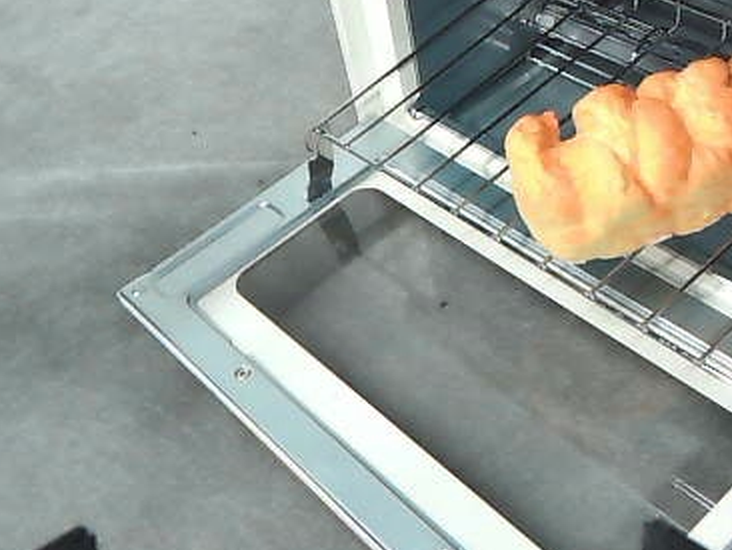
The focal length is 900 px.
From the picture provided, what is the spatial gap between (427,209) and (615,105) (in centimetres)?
12.8

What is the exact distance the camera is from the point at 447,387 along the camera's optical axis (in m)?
0.40

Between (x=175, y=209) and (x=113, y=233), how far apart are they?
3.7 centimetres

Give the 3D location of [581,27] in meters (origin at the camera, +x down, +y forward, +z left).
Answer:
(-0.129, 0.483, -0.112)

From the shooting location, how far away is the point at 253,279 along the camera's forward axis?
47.1cm

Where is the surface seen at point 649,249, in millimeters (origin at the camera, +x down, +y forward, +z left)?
(-11, 376, -117)

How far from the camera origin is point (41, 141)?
0.58 metres

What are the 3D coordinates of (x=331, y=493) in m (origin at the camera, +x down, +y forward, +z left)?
(0.081, 0.328, 0.013)

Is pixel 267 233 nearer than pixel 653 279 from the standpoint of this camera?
No

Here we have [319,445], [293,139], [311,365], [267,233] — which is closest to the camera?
[319,445]

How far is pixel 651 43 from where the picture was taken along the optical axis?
44.8cm

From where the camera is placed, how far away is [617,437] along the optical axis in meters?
0.37

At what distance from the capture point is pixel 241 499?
0.38 meters

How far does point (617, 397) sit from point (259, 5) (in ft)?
1.30

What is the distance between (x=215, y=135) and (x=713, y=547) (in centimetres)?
37.4

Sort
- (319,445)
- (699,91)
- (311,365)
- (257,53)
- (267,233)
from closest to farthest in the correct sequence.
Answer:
(699,91) → (319,445) → (311,365) → (267,233) → (257,53)

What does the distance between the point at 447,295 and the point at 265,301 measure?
0.09 m

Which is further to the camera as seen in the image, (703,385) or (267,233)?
(267,233)

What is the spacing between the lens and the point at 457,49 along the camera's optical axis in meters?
0.46

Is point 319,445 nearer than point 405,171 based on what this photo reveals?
Yes

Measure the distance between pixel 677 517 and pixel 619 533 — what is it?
0.02 m

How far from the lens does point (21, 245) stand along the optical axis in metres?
0.52

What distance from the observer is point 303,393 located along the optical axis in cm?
36.6
